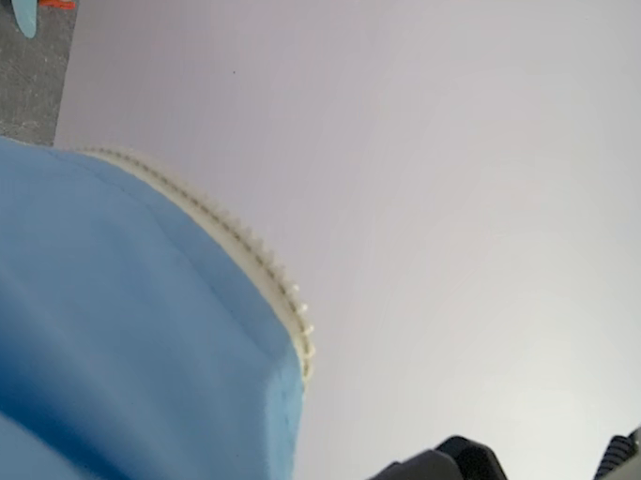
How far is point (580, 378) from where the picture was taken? Depth: 75.1 cm.
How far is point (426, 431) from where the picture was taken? Depth: 74.9 cm.
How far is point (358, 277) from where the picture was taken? Depth: 75.7 cm.
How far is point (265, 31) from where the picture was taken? Depth: 77.5 cm.
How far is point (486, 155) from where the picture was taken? Depth: 76.7 cm.
